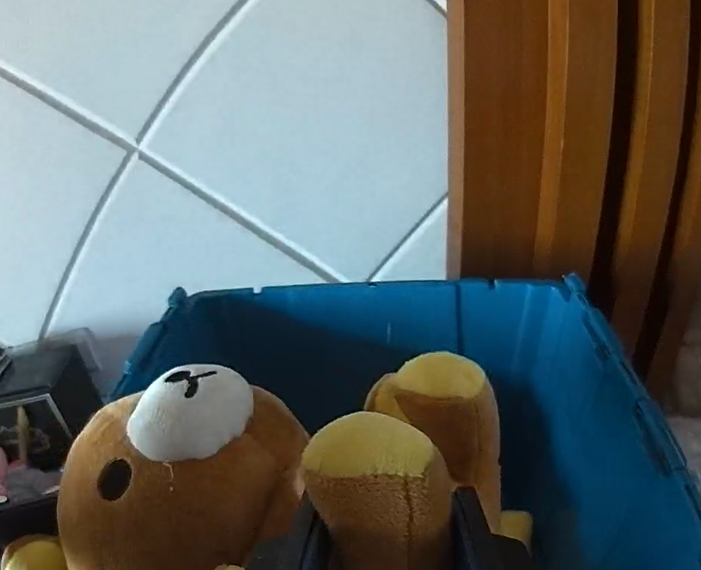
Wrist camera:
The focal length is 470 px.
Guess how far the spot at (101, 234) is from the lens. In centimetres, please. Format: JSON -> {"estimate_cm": 63.8}
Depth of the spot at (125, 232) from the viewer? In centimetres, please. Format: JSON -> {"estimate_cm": 64.7}
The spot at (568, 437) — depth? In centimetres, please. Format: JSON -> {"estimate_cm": 36.1}
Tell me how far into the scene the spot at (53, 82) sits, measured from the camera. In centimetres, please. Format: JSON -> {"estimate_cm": 52.7}
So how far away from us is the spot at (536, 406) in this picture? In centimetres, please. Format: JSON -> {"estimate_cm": 44.8}
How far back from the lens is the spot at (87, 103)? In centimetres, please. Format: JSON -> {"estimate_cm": 55.4}
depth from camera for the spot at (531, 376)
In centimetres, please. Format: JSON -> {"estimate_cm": 46.4}
